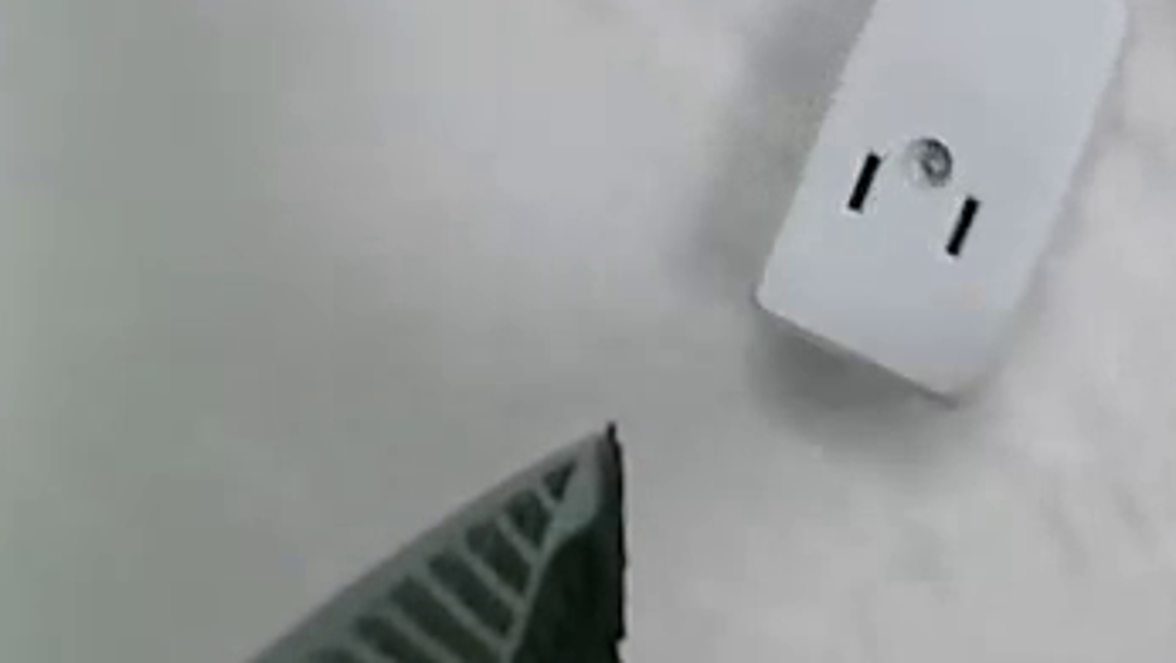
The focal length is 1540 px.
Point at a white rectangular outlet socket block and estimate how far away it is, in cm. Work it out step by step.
Pixel: (980, 66)
Endpoints: (840, 80), (1072, 175)
Span in the image = √((1072 - 840)² + (175 - 80)²) = 251 px
Actual span ≈ 2.7 cm
Distance from the camera = focal length · actual span / span in the image = 1540 · 2.7 / 251 = 16.6 cm
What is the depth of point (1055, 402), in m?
0.177
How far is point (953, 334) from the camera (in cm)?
17.7
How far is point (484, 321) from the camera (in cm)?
19.4
